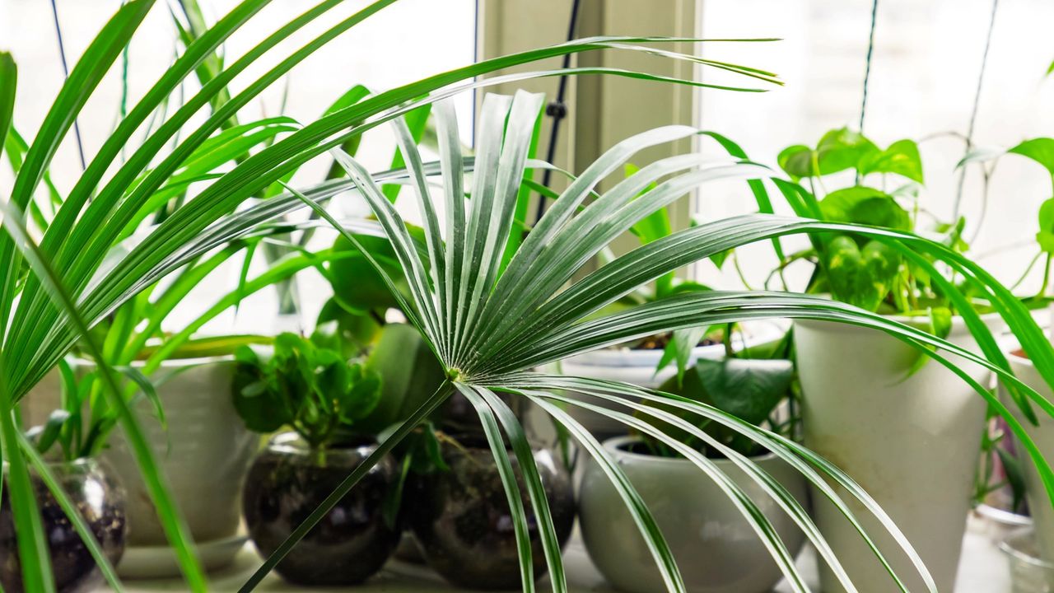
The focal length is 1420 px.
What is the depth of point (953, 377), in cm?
98.6
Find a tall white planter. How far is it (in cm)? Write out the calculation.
Pixel: (892, 446)
Opposite edges: (866, 329), (921, 590)
Size in the image = √((921 − 866)² + (590 − 329)²) = 267 px
Real size ≈ 18.8 cm
Distance = focal length × real size / size in the image = 1420 × 18.8 / 267 = 100.0 cm
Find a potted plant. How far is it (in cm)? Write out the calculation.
Pixel: (877, 368)
Opposite edges: (851, 131), (918, 584)
Size in the image = √((918 − 851)² + (584 − 131)²) = 458 px
Real size ≈ 32.2 cm
Distance = focal length × real size / size in the image = 1420 × 32.2 / 458 = 99.8 cm
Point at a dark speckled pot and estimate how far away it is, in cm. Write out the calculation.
Pixel: (482, 517)
Opposite edges: (413, 529), (573, 500)
Size in the image = √((573 − 413)² + (529 − 500)²) = 163 px
Real size ≈ 11.9 cm
Distance = focal length × real size / size in the image = 1420 × 11.9 / 163 = 103.7 cm
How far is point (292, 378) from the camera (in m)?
1.073
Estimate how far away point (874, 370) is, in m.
0.986
